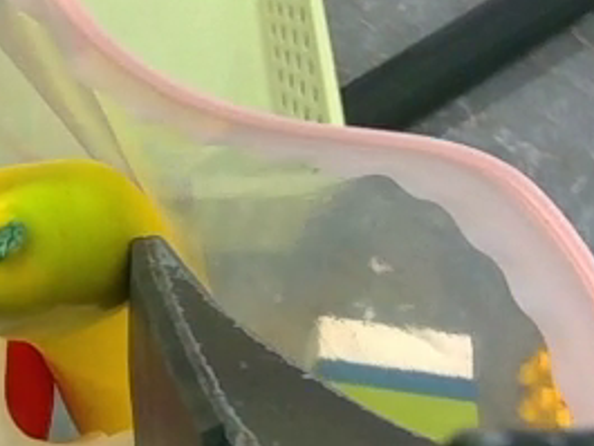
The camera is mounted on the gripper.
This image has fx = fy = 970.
- Does pixel x=256, y=382 lie farther from the camera than pixel x=61, y=261?
= no
- Is pixel x=449, y=12 more in the foreground than pixel x=231, y=415?
= no
- From where the camera sits, does pixel x=577, y=205 lie nearer than pixel x=530, y=438?
= no
- How far off is pixel x=373, y=16 from whoever took this picture, in inches? Leave out the unit.
= 21.9
